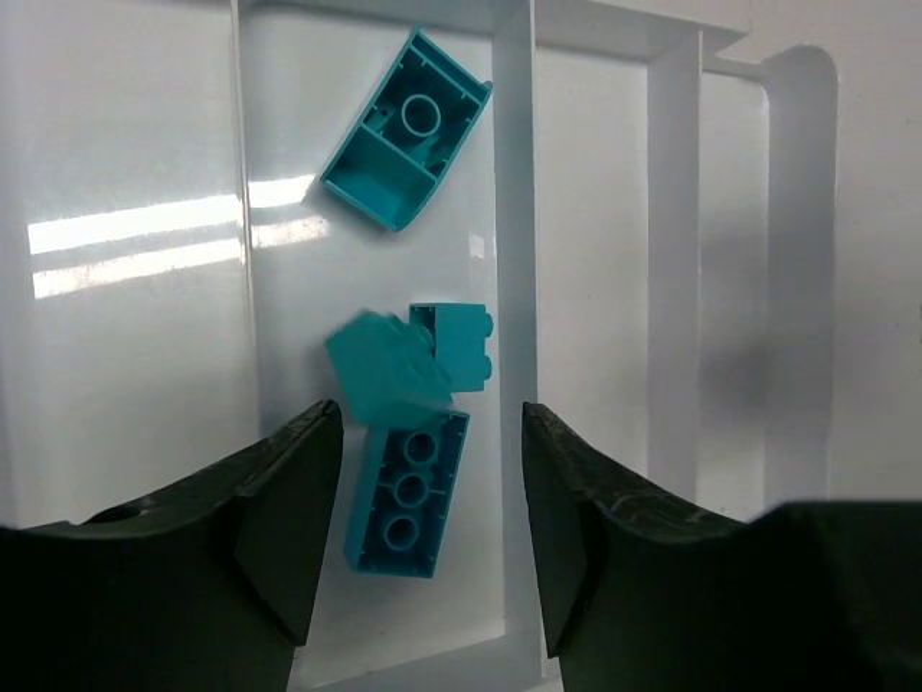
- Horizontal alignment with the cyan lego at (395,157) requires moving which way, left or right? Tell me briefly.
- Easy: left.
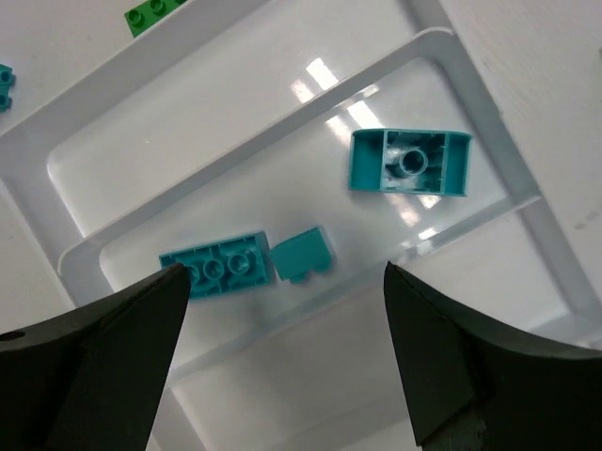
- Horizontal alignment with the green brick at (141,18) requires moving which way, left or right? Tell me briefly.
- Easy: left.
